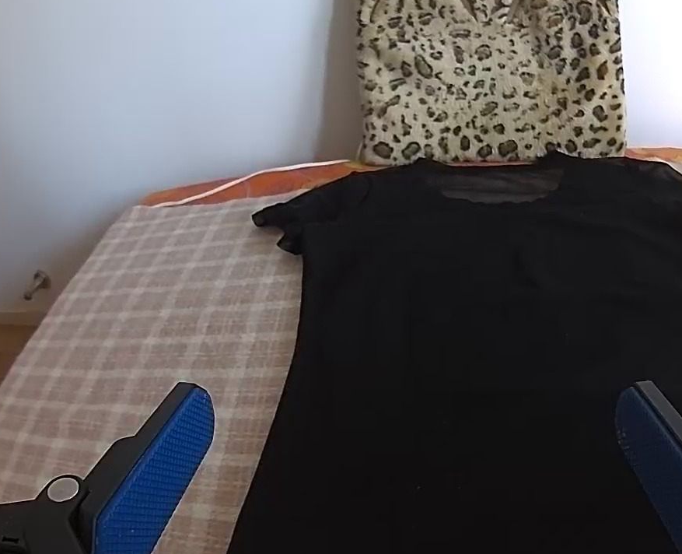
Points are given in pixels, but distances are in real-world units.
Question: The spot at pixel (x=248, y=419) is how far from the spot at pixel (x=257, y=9)?
Answer: Going straight from the spot at pixel (x=257, y=9) to the spot at pixel (x=248, y=419) covers 566 mm.

Question: What depth does the camera see the spot at pixel (x=304, y=496) at?
Answer: The camera's distance to the spot at pixel (x=304, y=496) comes out to 255 mm.

Question: What's the distance to the spot at pixel (x=562, y=128) from the camera position?
Answer: The depth of the spot at pixel (x=562, y=128) is 560 mm.

